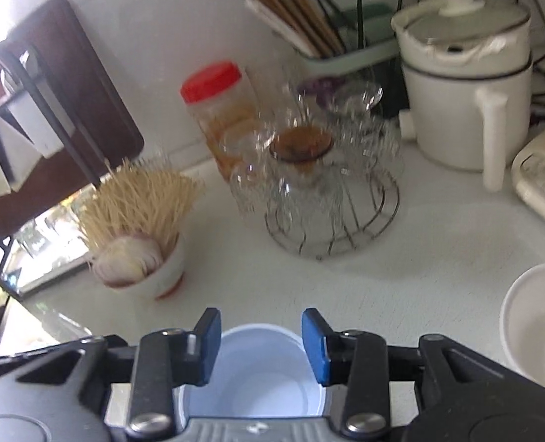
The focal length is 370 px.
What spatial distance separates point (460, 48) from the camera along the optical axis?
310 mm

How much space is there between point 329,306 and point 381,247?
0.09 m

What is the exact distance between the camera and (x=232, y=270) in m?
0.44

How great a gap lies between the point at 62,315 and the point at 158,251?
0.25m

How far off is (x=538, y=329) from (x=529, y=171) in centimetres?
17.8

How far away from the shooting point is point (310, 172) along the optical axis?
34.8 centimetres

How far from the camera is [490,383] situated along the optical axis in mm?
61

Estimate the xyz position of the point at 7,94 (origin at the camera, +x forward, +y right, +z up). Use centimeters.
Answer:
(36.3, -33.8, 16.5)

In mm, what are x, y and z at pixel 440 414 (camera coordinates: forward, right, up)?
(55, 30, -35)

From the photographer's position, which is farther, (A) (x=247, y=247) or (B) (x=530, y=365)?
(A) (x=247, y=247)

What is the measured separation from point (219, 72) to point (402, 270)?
1.147 ft

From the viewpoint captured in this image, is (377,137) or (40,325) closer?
(377,137)

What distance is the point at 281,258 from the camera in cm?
42.5

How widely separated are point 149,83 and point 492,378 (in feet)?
1.93

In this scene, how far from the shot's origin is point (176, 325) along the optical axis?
403 mm

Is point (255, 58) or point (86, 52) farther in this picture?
point (255, 58)

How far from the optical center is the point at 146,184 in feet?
1.45

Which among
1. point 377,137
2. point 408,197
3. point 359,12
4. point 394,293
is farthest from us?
point 359,12

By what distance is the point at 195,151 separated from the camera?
628 mm

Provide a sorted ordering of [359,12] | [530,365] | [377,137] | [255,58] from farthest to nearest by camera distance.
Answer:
1. [255,58]
2. [359,12]
3. [377,137]
4. [530,365]

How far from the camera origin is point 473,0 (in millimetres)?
317

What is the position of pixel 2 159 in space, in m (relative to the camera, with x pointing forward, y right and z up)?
(0.416, -0.383, 0.090)

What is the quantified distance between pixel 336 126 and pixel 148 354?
0.34m
